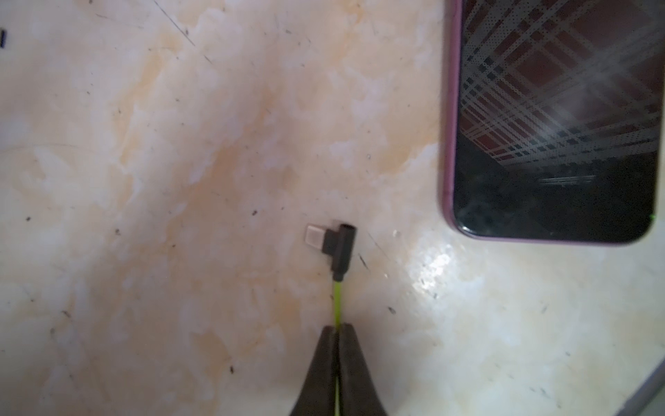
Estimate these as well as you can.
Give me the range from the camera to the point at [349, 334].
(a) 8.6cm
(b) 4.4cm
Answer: a
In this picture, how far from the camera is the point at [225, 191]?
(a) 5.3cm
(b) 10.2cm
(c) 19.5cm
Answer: b
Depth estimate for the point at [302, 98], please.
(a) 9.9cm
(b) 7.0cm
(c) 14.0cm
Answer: a
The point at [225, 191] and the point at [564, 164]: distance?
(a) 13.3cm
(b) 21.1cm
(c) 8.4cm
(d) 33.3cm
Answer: a
